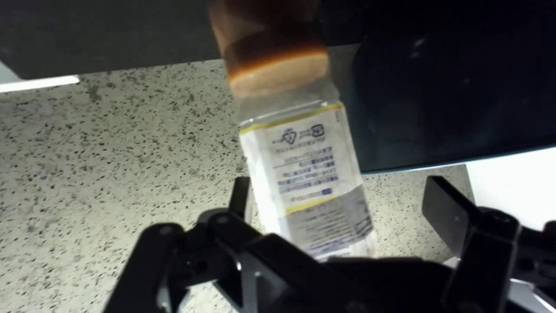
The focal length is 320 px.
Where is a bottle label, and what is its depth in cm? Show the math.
Location: (298, 148)
Endpoints: (290, 118), (324, 254)
Size in pixels = √((324 - 290)² + (254 - 118)²) = 140 px
Real size ≈ 6.1 cm
Depth = focal length · real size / size in pixels = 320 · 6.1 / 140 = 13.9 cm
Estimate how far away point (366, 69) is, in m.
0.26
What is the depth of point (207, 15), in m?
0.21
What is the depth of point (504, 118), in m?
0.17
